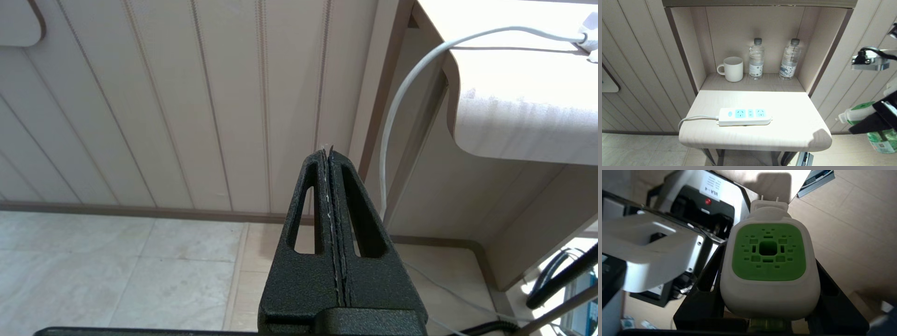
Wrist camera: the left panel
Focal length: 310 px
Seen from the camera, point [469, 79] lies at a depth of 23 cm.
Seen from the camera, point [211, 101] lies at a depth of 66 cm.
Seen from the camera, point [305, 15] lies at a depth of 54 cm.
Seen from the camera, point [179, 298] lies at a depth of 77 cm.
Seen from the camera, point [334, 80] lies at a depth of 62 cm.
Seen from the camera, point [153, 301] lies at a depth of 76 cm.
